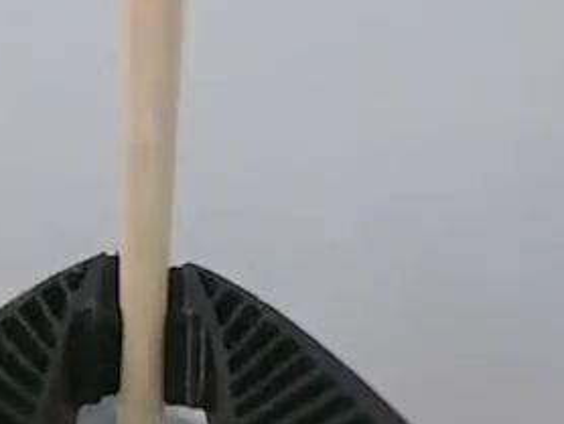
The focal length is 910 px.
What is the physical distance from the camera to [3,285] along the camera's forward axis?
471mm

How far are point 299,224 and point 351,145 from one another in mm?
48

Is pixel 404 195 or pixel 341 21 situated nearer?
pixel 341 21

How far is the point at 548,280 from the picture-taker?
1.280ft

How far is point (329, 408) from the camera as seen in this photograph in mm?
100

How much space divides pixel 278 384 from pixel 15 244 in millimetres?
376

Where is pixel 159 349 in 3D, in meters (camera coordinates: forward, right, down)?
(0.123, -0.016, 0.018)

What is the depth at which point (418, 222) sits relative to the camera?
39.1 cm

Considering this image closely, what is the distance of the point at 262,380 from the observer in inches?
4.14

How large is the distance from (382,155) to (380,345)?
3.88 inches

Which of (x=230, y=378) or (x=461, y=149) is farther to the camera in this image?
(x=461, y=149)

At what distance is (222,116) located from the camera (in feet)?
1.270

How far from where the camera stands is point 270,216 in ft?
1.339

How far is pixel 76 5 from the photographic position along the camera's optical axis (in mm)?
375

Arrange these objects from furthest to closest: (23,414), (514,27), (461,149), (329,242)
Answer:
(329,242), (461,149), (514,27), (23,414)

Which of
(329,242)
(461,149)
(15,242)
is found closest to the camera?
(461,149)

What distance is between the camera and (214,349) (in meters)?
0.109

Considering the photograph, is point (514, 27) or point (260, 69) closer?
point (514, 27)

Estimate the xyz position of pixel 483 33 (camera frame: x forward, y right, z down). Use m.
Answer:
(0.341, 0.075, -0.066)

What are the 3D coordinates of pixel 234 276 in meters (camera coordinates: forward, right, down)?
(0.432, -0.022, 0.030)

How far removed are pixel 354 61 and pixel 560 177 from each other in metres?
0.091

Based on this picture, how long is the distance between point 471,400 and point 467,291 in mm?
60

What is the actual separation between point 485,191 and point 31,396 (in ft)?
0.980
